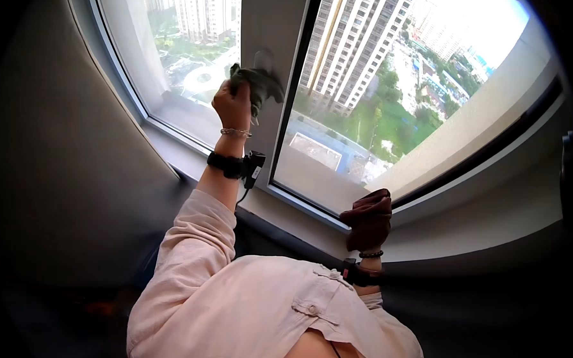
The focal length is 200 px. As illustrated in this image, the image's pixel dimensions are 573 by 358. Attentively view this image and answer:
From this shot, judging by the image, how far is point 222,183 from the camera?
310 millimetres

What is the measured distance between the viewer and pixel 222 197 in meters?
0.313

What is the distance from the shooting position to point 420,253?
1.638ft

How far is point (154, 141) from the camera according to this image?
33.23 inches

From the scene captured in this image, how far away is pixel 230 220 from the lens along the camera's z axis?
0.322 metres

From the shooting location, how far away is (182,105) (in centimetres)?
98.3

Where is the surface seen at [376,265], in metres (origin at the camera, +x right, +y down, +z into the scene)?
(0.198, 0.186, 0.367)

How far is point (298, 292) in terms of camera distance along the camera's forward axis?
22.7 cm

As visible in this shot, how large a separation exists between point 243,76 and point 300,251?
3.269 ft

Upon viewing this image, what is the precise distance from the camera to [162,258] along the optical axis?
0.240 m

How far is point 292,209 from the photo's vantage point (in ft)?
2.720

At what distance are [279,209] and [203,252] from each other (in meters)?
0.609

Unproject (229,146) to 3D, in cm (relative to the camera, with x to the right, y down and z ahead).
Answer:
(-9.4, -5.4, 31.1)

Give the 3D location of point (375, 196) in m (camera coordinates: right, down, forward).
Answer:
(0.210, 0.041, 0.427)
